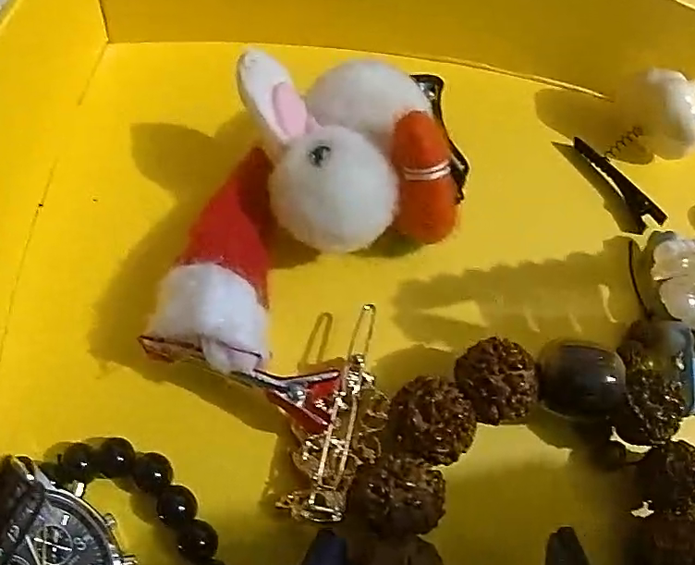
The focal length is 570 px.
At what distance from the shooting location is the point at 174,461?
0.12m

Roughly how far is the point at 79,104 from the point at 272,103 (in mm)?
82

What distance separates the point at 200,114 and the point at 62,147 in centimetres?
4.5

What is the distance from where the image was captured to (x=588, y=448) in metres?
0.13

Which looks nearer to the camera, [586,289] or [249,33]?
[586,289]

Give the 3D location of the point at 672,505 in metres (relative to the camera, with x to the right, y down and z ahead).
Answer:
(0.079, 0.053, 0.116)

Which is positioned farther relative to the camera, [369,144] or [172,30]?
[172,30]

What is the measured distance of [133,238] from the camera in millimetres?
149

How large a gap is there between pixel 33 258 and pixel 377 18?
4.99 inches

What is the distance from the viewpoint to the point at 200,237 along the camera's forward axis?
0.412 feet

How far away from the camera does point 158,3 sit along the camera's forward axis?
0.17 metres

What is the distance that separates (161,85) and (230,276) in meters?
0.09

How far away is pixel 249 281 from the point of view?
0.398 ft

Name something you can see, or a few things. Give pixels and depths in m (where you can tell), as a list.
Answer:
- brown rough-bead bracelet (437, 417)
- black bead bracelet (178, 505)
- rabbit clip (335, 177): 0.124 m
- yellow box (3, 278): 0.134 m

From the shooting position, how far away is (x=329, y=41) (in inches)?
7.29

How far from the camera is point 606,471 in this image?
13.2cm

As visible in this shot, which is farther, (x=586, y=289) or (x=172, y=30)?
(x=172, y=30)

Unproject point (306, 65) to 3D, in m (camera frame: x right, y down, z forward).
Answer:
(-0.016, -0.073, 0.183)
